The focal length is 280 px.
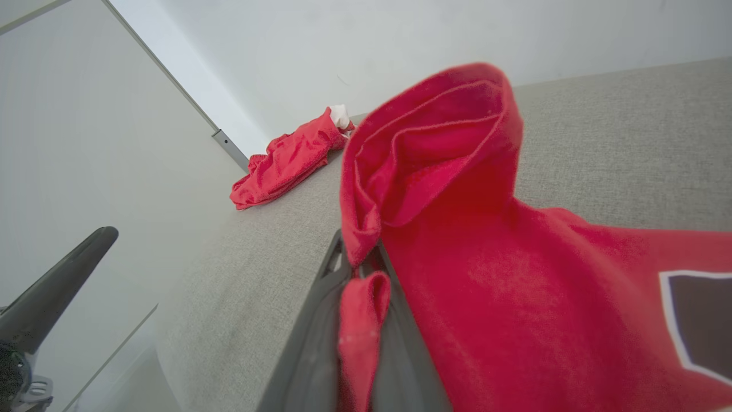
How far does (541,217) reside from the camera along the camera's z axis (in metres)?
0.160

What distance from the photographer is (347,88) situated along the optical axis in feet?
2.299

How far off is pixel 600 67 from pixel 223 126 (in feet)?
3.744

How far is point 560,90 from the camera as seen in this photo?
0.252m

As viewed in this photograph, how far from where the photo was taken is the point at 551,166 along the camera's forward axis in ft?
0.632

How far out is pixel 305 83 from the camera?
765mm

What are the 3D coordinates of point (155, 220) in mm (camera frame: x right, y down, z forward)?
(-700, -22, 927)

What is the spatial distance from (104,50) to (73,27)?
77 millimetres

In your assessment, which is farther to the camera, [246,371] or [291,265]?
[291,265]

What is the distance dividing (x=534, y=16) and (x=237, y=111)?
0.987 meters

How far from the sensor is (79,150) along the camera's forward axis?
0.758 meters

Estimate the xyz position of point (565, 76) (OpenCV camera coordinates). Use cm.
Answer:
(32.0, -24.0, 43.8)

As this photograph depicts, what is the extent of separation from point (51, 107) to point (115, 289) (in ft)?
1.790

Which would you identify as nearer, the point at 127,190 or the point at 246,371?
the point at 246,371

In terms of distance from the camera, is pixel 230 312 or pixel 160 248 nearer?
pixel 230 312

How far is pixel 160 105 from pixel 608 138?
44.91 inches

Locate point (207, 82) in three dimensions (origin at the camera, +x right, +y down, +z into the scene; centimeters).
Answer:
(-55.1, -50.5, 97.1)

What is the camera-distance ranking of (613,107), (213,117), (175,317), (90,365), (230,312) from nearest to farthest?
1. (613,107)
2. (230,312)
3. (175,317)
4. (90,365)
5. (213,117)

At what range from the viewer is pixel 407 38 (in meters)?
0.532

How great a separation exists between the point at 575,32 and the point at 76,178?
47.50 inches

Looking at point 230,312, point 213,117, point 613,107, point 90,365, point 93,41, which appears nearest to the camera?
point 613,107

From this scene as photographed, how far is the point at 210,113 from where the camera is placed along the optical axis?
1.005 m

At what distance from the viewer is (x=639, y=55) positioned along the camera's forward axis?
36.8cm
